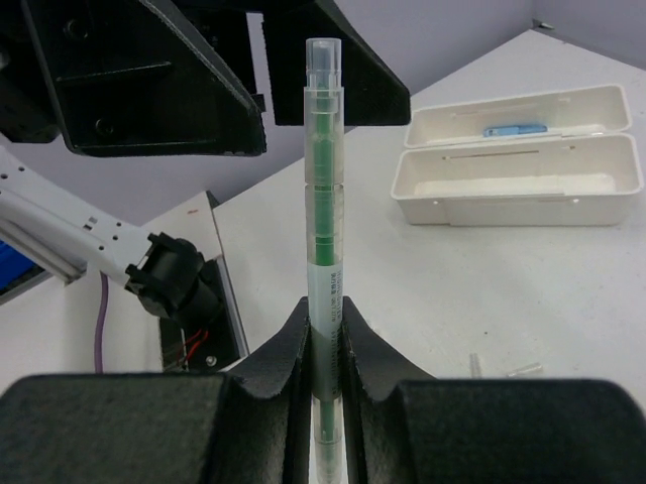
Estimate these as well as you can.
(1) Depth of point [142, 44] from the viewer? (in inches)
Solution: Somewhere near 4in.
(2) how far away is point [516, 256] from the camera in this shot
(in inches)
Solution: About 18in from the camera.
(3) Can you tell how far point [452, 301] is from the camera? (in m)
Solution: 0.46m, roughly.
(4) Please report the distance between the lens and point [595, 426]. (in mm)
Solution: The depth is 32mm.
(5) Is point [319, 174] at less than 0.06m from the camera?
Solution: No.
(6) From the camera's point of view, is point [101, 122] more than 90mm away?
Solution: Yes.
